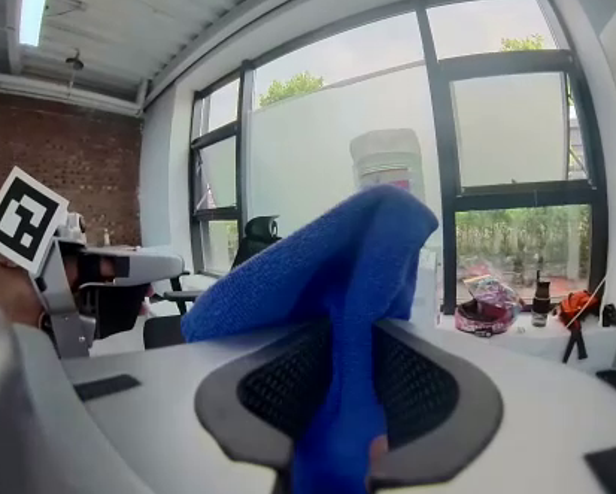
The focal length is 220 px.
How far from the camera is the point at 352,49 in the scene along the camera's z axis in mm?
1295

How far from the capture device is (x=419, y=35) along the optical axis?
39.12 inches

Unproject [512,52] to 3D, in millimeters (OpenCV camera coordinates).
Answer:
(1133, -1098, 659)

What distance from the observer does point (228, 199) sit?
2.33 meters

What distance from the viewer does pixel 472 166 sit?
1013 mm

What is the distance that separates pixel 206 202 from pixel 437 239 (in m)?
2.43

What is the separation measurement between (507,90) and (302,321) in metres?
1.62

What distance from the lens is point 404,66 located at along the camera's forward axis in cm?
110.3

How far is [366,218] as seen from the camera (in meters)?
0.10

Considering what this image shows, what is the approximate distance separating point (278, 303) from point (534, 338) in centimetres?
130.4

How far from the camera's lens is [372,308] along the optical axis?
3.82 inches

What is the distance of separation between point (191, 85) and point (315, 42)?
164.2 cm

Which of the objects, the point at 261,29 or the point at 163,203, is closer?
the point at 261,29

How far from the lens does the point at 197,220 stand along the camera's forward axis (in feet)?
8.54

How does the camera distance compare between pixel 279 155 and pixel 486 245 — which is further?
pixel 279 155

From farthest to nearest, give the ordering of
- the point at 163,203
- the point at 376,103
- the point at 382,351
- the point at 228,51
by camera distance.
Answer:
the point at 163,203
the point at 228,51
the point at 376,103
the point at 382,351

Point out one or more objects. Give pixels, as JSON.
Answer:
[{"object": "window wall", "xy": [479, 160]}]

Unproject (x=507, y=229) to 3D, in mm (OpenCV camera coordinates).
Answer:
(1141, -64, 991)
